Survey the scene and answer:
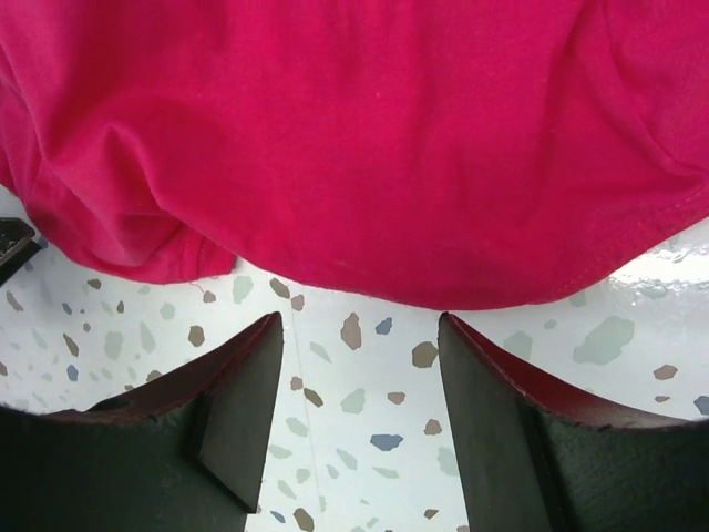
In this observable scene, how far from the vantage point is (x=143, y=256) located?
226 mm

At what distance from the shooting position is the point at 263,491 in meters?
0.291

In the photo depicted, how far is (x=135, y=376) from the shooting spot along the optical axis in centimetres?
30.6

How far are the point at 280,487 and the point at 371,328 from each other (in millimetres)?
140

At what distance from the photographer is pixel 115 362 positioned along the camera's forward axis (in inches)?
12.22

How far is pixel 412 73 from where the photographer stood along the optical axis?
0.179 metres

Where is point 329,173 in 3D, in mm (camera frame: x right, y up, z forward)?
(-15, 45, 196)

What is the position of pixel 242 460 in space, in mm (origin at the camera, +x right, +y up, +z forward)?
(-28, -44, 101)

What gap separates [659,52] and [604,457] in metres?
0.155

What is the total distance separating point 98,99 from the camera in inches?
7.11

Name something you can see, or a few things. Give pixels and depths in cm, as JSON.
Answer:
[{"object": "hem", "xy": [443, 303], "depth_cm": 19.4}]

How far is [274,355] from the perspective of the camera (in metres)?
0.135

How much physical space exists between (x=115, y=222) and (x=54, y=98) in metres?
0.054

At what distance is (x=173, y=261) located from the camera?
0.239 metres

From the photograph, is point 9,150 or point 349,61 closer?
point 349,61

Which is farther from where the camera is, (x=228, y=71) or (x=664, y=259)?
(x=228, y=71)

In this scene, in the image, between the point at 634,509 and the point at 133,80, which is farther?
the point at 133,80

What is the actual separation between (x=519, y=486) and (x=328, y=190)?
149 mm
